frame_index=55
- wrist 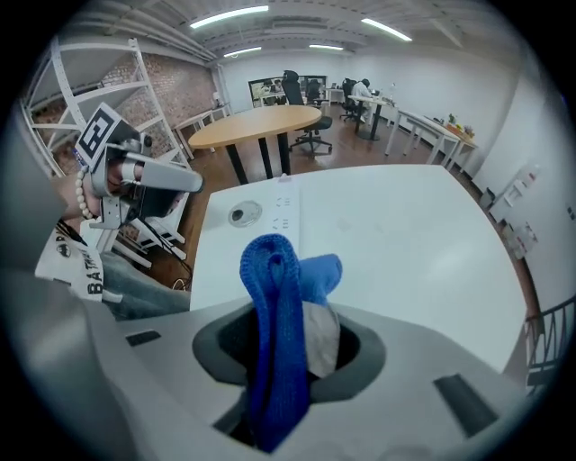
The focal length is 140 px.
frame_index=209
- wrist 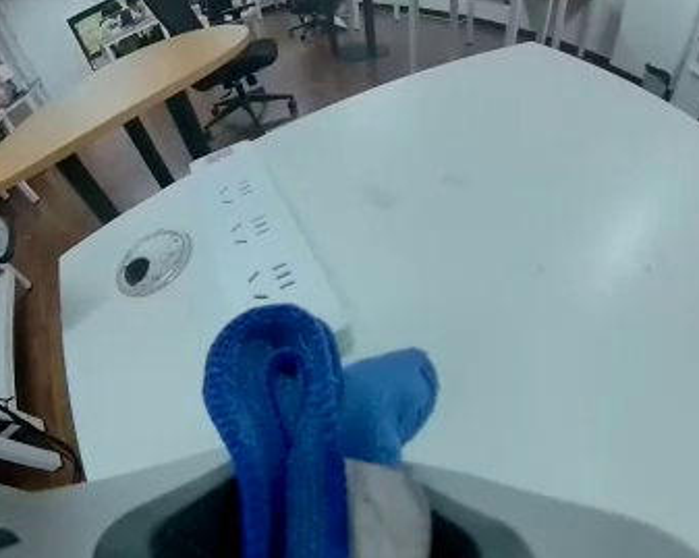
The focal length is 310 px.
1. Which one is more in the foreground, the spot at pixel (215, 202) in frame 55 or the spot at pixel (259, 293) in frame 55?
spot at pixel (259, 293) in frame 55
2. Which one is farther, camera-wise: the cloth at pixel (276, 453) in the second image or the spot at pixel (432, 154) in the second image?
spot at pixel (432, 154) in the second image
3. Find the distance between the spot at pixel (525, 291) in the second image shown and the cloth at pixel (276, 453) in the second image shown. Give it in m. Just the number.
0.16
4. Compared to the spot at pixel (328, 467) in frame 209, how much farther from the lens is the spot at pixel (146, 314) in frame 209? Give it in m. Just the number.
0.12
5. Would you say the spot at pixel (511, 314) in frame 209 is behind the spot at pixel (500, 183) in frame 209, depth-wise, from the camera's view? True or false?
False.
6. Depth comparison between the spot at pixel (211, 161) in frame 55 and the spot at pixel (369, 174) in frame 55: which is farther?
spot at pixel (211, 161) in frame 55
